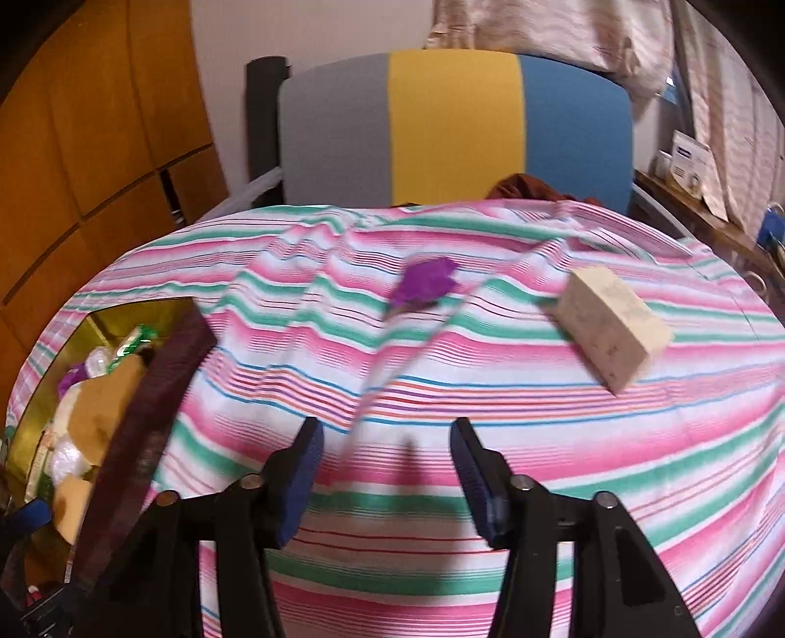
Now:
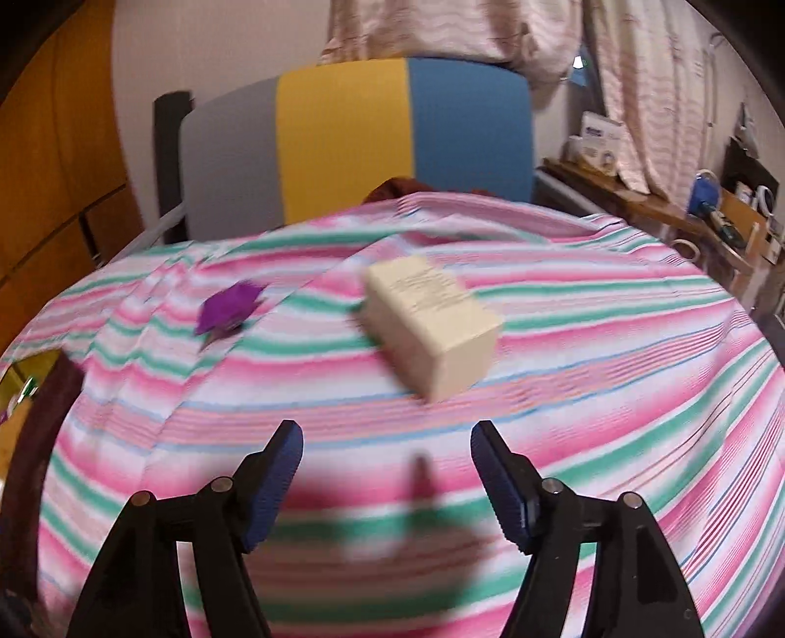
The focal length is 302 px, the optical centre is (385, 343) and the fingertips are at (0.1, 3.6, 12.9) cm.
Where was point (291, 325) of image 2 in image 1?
[495, 308]
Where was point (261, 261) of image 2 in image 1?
[427, 238]
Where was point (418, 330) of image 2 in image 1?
[626, 333]
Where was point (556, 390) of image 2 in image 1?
[684, 394]
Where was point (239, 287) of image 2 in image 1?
[443, 263]
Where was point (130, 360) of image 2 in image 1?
[295, 322]
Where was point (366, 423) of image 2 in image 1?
[576, 406]
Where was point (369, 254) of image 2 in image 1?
[545, 253]
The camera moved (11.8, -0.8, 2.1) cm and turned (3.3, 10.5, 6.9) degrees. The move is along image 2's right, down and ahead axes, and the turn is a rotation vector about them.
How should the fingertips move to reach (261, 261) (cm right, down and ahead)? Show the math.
Match in image 1: (427, 238)
Lens distortion: too large to triangulate
Depth by eye ≈ 31.7 cm
Right of the camera ≈ -14.3 cm
Down from the camera ≈ -9.4 cm
Offset = (right, down, depth) - fingertips = (-14.3, -9.4, 31.7) - (0.1, 3.6, 12.9) = (-14.4, -13.0, 18.8) cm
Would the fingertips close on that exact spot? no
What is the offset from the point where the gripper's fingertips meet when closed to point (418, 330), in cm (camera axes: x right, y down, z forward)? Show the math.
Match in image 1: (626, 333)
Lens distortion: too large to triangulate
Depth by eye ≈ 16.5 cm
Right of the camera = (x - centre x) · depth / focal length = (418 - 385) · 16.5 / 302 = 1.8 cm
Down from the camera = (y - centre y) · depth / focal length = (330 - 343) · 16.5 / 302 = -0.7 cm
Offset = (right, down, depth) - fingertips = (1.8, -0.7, 16.5) - (0.1, 3.6, 12.9) = (1.7, -4.3, 3.6) cm
Would the fingertips close on that exact spot? no
